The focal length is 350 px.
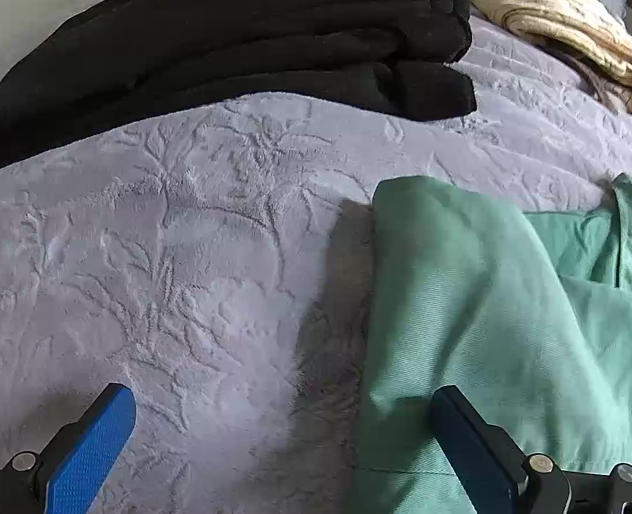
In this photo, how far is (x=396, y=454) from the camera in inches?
3.74

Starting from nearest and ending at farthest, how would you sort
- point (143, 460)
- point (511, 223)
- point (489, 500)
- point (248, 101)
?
point (489, 500) < point (143, 460) < point (511, 223) < point (248, 101)

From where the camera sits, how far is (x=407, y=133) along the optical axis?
19.1cm

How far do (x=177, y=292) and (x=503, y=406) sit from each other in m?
0.128

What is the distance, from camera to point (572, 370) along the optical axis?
0.346ft

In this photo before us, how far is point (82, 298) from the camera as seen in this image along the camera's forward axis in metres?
0.117

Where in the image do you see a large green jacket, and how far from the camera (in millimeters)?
(506, 322), 114 millimeters

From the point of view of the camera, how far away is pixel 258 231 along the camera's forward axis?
0.142 meters

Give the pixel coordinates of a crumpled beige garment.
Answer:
(564,18)

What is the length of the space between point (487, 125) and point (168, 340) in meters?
0.274

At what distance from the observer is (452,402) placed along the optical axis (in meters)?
0.093

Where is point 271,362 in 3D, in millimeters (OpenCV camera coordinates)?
(-15, 37, 118)

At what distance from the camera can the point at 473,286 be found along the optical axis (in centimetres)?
12.0

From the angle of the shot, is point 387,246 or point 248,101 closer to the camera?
point 387,246

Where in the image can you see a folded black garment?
(248, 23)

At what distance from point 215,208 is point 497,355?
0.127m

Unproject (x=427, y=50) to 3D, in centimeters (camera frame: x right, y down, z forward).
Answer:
(8.5, -15.1, 21.7)

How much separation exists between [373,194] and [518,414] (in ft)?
0.364

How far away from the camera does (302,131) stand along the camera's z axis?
0.577 ft

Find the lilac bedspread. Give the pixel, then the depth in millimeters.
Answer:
[104,265], 126 millimeters

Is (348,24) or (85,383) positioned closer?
(85,383)
